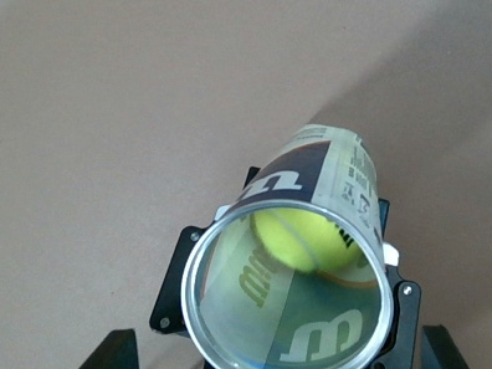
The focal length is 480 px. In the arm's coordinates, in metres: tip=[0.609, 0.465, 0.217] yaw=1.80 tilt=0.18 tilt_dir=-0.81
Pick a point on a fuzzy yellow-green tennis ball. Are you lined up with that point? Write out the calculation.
Fuzzy yellow-green tennis ball: pixel (297, 236)
Spot straight below the gripper: (311, 253)
Gap right in the image ≈ -0.006 m
Gap up in the image ≈ 0.009 m
Image right, in the arm's axes = (cos(yaw), sin(yaw)) = (cos(1.80), sin(1.80)) = (-0.227, 0.974)
Image up, in the arm's axes = (-sin(yaw), cos(yaw)) = (-0.974, -0.227)
Move = gap right × image right + gap up × image up = -0.006 × (-0.227, 0.974) + 0.009 × (-0.974, -0.227) = (-0.007, -0.008) m
Target = tip + move = (0.609, 0.465) + (-0.007, -0.008) = (0.602, 0.457) m
Length of the move = √((-0.007)² + (-0.008)²) = 0.011 m
Lined up (within 0.02 m)? 0.011 < 0.02, so yes
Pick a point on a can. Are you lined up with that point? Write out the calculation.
Can: pixel (282, 329)
Spot straight below the gripper: (311, 253)
Gap right in the image ≈ -0.007 m
Gap up in the image ≈ -0.023 m
Image right, in the arm's axes = (cos(yaw), sin(yaw)) = (cos(1.80), sin(1.80)) = (-0.227, 0.974)
Image up, in the arm's axes = (-sin(yaw), cos(yaw)) = (-0.974, -0.227)
Move = gap right × image right + gap up × image up = -0.007 × (-0.227, 0.974) + (-0.023) × (-0.974, -0.227) = (0.024, -0.002) m
Target = tip + move = (0.609, 0.465) + (0.024, -0.002) = (0.633, 0.463) m
Length of the move = √(0.024² + (-0.002)²) = 0.024 m
Lined up (within 0.02 m)? 0.024 ≥ 0.02, so no
